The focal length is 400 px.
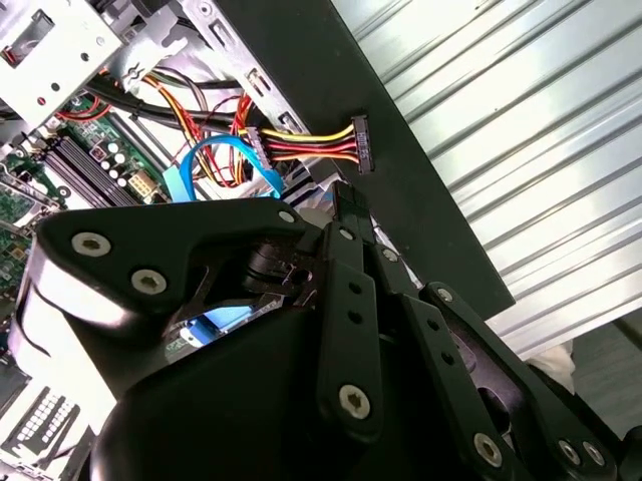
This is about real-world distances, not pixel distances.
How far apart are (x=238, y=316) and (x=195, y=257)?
0.163m

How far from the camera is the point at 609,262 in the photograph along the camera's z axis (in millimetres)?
413

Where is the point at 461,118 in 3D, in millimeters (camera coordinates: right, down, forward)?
(125, -105, 347)

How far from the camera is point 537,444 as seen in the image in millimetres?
85

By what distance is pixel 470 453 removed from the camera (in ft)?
0.211

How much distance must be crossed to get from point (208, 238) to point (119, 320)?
29 mm

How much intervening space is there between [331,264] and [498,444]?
51 millimetres

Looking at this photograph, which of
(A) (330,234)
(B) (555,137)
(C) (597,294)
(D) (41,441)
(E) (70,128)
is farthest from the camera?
(C) (597,294)

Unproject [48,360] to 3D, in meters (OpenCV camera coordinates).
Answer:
(-0.052, 0.023, 0.075)

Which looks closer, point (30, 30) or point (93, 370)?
point (93, 370)

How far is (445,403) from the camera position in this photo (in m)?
0.073

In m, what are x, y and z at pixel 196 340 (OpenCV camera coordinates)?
(-0.077, 0.063, 0.245)

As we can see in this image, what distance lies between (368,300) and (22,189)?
0.368m

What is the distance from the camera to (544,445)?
0.083 m

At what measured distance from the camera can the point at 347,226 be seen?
0.423ft

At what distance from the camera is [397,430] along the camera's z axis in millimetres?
72

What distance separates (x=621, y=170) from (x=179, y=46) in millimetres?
395

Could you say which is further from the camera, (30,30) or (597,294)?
(597,294)

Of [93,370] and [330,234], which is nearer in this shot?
[93,370]

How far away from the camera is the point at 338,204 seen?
0.488 feet

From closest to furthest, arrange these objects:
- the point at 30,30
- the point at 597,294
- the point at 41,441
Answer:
the point at 30,30 → the point at 41,441 → the point at 597,294

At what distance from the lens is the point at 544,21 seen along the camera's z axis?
308 millimetres
